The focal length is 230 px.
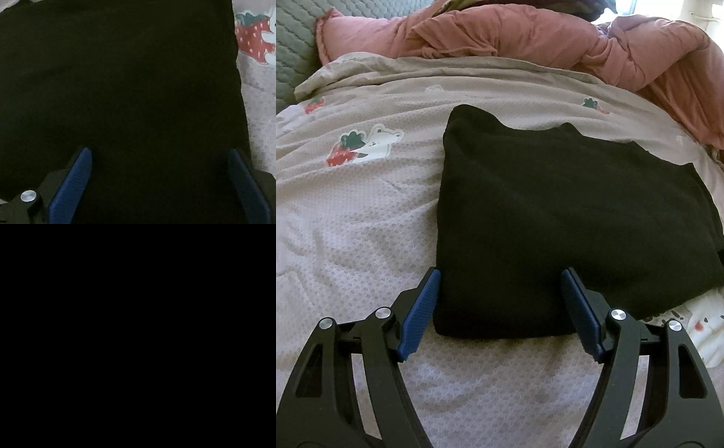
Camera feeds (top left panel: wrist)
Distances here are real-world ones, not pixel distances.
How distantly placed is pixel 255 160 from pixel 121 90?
0.091m

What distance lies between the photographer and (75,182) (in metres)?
0.095

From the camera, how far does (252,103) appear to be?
143 millimetres

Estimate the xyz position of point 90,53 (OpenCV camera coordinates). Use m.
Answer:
(-0.037, -0.044, 0.166)

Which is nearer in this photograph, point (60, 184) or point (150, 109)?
point (60, 184)

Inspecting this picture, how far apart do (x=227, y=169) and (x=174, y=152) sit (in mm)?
29

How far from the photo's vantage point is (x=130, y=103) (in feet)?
0.439

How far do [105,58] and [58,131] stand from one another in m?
0.061

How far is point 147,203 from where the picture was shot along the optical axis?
10.5cm

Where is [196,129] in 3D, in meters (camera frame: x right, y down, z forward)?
(0.032, 0.010, 0.121)

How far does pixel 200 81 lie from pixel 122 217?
90 millimetres

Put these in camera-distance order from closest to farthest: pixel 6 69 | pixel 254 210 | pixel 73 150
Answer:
pixel 254 210 → pixel 73 150 → pixel 6 69

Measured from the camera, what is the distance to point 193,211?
0.100 m

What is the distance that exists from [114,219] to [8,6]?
34.6 centimetres

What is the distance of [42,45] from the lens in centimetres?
19.1

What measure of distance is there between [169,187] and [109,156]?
3.6cm

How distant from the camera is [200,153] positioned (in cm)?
11.4

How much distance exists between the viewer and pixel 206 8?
0.548 feet

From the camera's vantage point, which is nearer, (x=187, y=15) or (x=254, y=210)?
(x=254, y=210)

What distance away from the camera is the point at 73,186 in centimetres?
9.1

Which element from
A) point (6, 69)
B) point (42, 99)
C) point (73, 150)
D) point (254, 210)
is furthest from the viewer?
point (6, 69)

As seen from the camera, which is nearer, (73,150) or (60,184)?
(60,184)

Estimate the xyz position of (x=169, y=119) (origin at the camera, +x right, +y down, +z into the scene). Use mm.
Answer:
(18, 4, 126)
